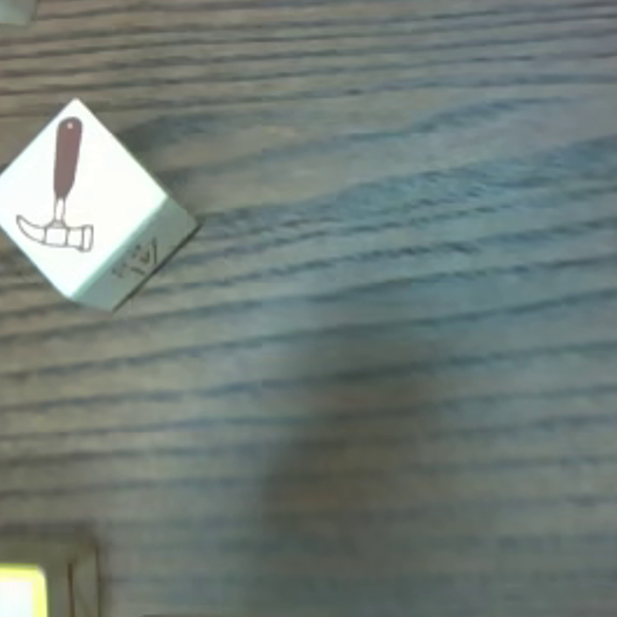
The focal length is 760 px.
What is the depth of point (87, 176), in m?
0.156
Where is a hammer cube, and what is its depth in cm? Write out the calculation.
Pixel: (78, 204)
Opposite edges: (26, 151), (147, 277)
Size in pixels = √((147 - 26)² + (277 - 151)²) = 175 px
Physical size ≈ 3.7 cm
Depth = focal length · physical size / size in pixels = 760 · 3.7 / 175 = 16.1 cm
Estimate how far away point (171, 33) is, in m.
0.183
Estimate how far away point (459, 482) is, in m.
0.175
